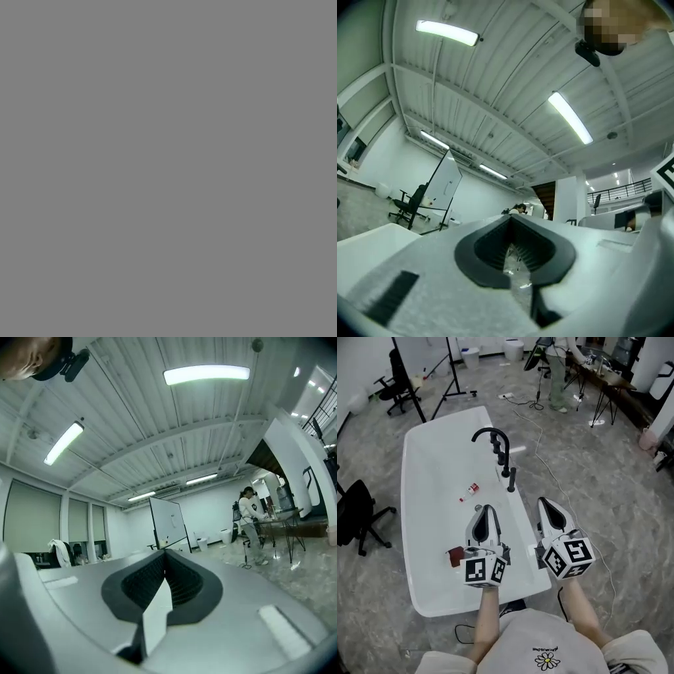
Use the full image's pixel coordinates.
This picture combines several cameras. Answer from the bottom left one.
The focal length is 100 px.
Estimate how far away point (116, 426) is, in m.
1.445
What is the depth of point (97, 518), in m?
3.710
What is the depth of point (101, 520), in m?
3.891
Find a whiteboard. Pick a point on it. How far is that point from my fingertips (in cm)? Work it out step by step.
Where the fingertips would meet: at (160, 548), depth ≈ 10.7 cm
Whiteboard: at (168, 521), depth ≈ 195.4 cm
Ahead = object depth - fingertip depth = 195.4 - 10.7 = 184.7 cm
Right of the fingertips ≈ 4.3 cm
Down from the fingertips ≈ 33.5 cm
Straight-line distance = sqrt(ahead^2 + right^2 + down^2) = sqrt(184.7^2 + 4.3^2 + 33.5^2) = 187.8 cm
